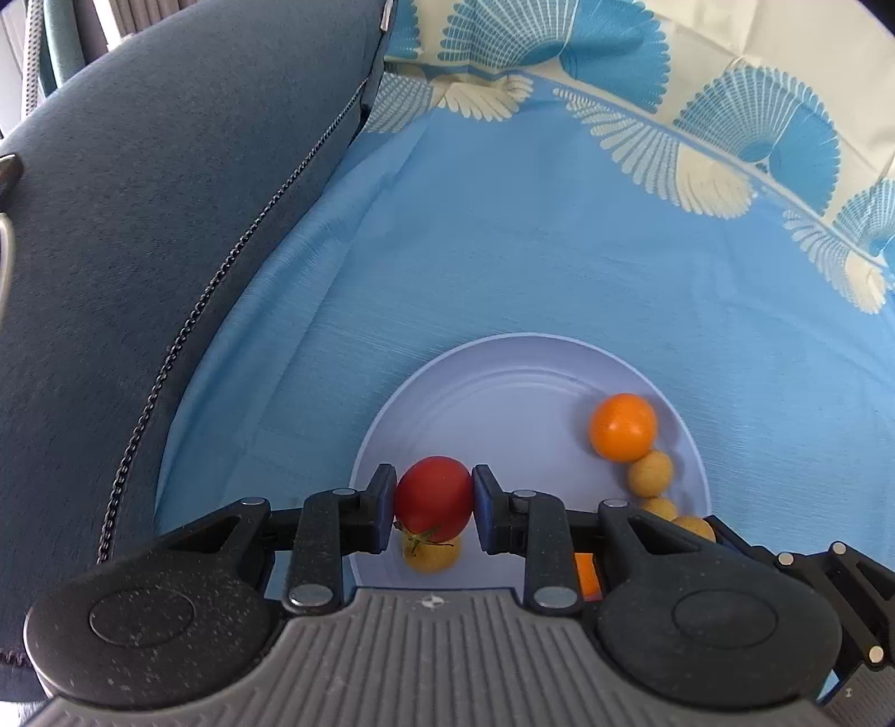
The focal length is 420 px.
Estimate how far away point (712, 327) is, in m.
0.27
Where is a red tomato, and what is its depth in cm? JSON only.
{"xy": [433, 495], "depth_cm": 12.8}
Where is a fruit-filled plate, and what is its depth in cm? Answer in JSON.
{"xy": [526, 405], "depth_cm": 22.5}
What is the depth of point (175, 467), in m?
0.20
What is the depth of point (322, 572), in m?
0.07
